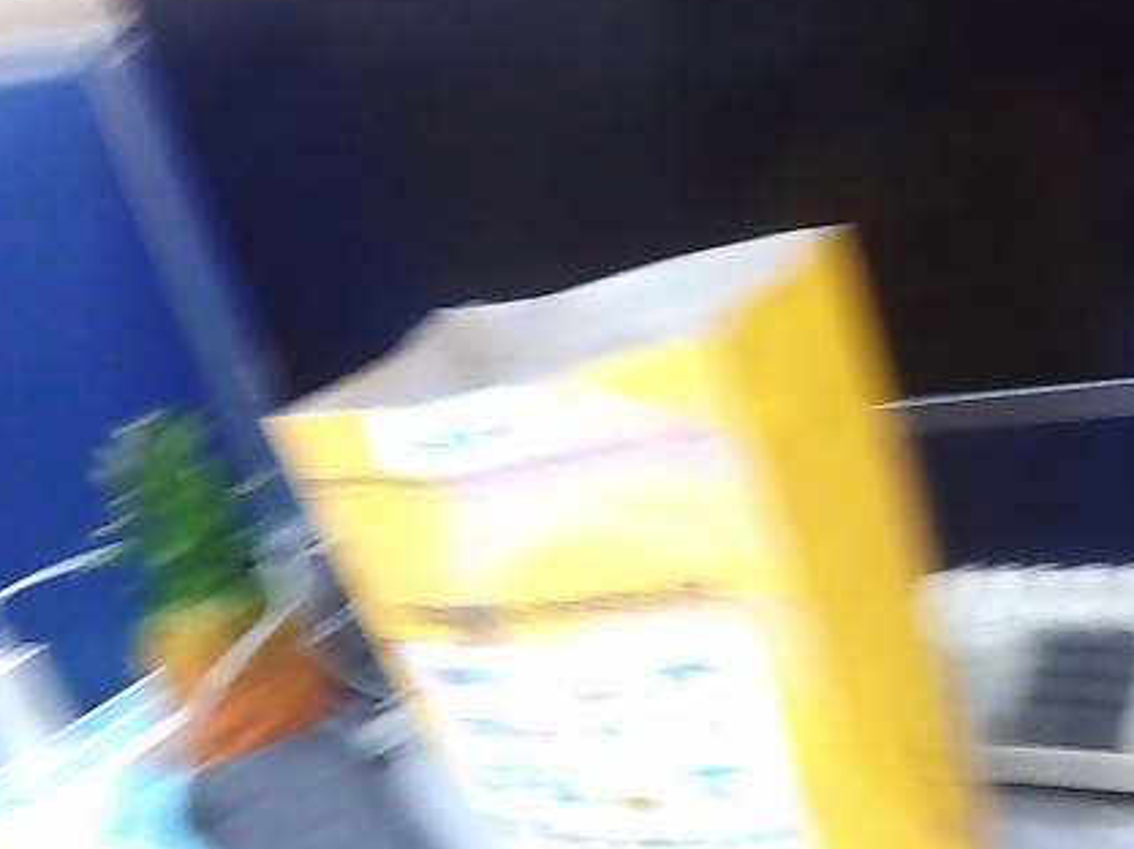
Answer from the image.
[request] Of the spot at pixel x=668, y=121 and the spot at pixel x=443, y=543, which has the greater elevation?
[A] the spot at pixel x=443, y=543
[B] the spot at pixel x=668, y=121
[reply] B
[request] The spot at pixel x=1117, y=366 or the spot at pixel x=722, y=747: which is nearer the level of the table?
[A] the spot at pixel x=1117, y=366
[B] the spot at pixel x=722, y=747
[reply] B
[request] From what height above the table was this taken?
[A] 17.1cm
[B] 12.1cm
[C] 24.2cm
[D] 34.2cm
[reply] D
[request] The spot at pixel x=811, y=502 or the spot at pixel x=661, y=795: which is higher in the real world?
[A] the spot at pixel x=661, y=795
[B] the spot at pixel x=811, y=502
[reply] B
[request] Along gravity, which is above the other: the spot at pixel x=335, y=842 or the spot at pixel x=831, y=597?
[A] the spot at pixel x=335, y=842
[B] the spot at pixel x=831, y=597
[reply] B
